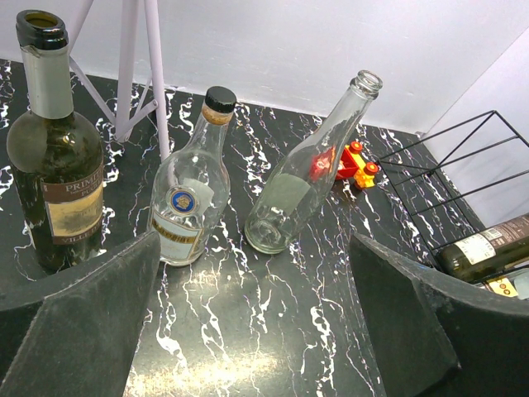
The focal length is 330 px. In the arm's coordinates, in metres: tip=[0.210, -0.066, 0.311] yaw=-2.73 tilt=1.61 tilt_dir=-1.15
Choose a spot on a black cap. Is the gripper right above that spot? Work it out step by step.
Black cap: pixel (221, 98)
Where the gripper would land: (160, 386)
Error right in the picture ~ -0.018 m, after correcting for the viewing angle (in raw pixels, the point is right of the landing spot)
Error up in the picture ~ 0.176 m
Picture right, in the arm's axes = (cos(yaw), sin(yaw)) = (cos(-2.73), sin(-2.73)) = (-0.916, -0.400)
Picture up, in the arm's axes = (-sin(yaw), cos(yaw)) = (0.400, -0.916)
Move = error right * picture right + error up * picture up = -0.018 * (-0.916, -0.400) + 0.176 * (0.400, -0.916) = (0.087, -0.154) m
Target = tip + move = (0.210, -0.066) + (0.087, -0.154) = (0.297, -0.220) m
Length of the move = sqrt(0.087**2 + (-0.154)**2) = 0.177 m
Lined up (within 0.02 m)? 0.177 >= 0.02, so no
